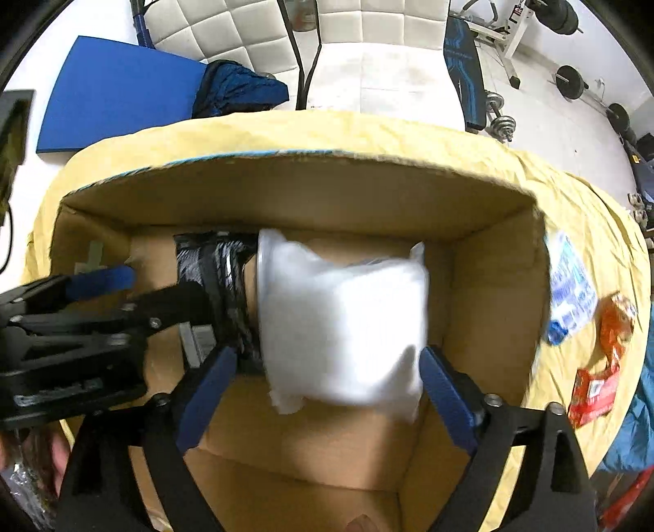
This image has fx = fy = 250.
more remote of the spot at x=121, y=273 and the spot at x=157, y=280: The spot at x=157, y=280.
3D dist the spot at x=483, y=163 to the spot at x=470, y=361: 7 inches.
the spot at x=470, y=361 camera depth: 5 inches.
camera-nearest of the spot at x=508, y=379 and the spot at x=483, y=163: The spot at x=508, y=379.
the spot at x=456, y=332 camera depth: 6 inches.
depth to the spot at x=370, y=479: 7 inches.
